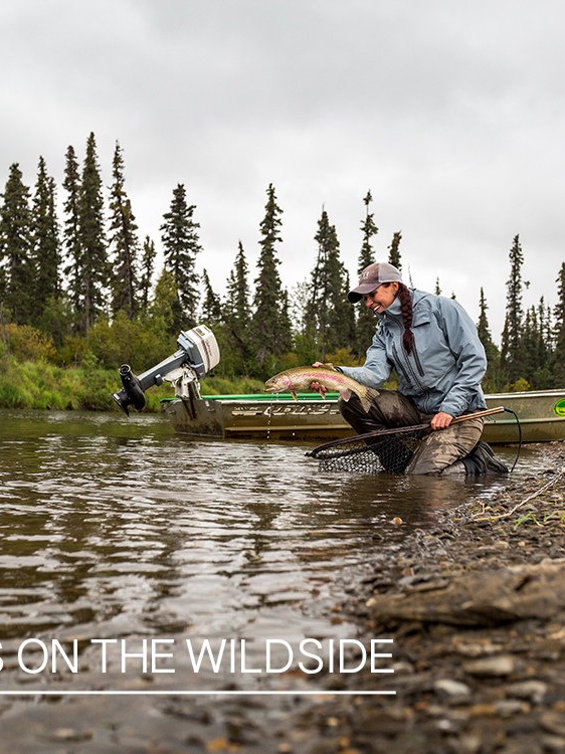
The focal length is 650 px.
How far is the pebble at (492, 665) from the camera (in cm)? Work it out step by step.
Edge pixels: (464, 669), (514, 664)
True size ≈ 14.5 cm
Size in pixels = √((514 - 464)² + (669 - 664)²) = 50 px
Depth = focal length · true size / size in pixels = 650 · 14.5 / 50 = 188.5 cm
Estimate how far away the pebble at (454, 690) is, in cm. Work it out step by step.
Edge pixels: (433, 685), (470, 696)
True size ≈ 10.6 cm
Size in pixels = √((470 - 433)² + (696 - 685)²) = 39 px
Depth = focal length · true size / size in pixels = 650 · 10.6 / 39 = 176.7 cm
